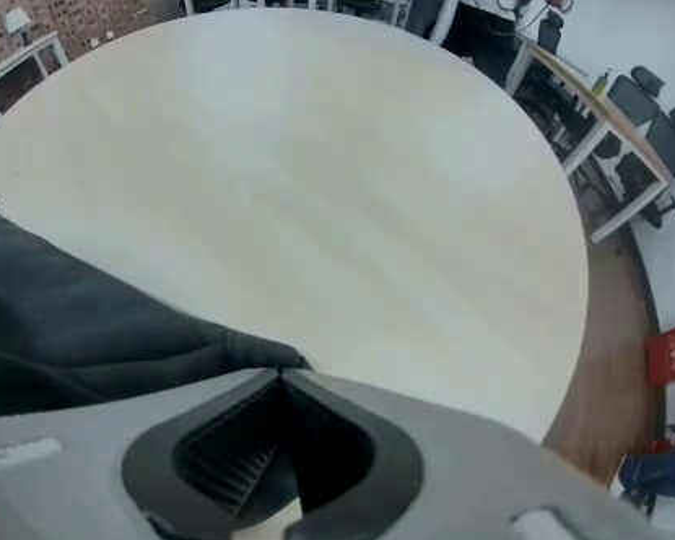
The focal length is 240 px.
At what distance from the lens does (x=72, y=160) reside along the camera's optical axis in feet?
0.48

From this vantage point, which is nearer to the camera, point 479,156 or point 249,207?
point 249,207

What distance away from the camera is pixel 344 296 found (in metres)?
0.15

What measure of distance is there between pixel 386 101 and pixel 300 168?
0.17m

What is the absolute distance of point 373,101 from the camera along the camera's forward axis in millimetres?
255

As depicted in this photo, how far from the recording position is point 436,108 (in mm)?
273

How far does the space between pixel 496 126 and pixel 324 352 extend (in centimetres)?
35.9

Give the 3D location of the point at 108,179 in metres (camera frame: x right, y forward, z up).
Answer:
(-0.203, 0.150, 0.080)

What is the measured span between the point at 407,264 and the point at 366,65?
326 millimetres

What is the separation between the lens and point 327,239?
0.549 feet

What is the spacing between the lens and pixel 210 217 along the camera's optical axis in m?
0.16

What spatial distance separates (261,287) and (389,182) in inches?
5.33

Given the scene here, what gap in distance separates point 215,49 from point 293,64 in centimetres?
15.7

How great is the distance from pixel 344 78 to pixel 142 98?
270 millimetres

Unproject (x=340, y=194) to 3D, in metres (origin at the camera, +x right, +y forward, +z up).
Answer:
(0.004, 0.186, 0.058)

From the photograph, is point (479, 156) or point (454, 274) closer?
point (454, 274)

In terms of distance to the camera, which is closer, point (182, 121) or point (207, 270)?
point (207, 270)

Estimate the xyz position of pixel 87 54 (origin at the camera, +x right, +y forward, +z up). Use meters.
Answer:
(-0.574, 0.256, 0.522)

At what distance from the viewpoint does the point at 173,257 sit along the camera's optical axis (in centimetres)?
13.9

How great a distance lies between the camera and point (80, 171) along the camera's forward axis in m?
0.15

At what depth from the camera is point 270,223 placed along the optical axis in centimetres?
16.4
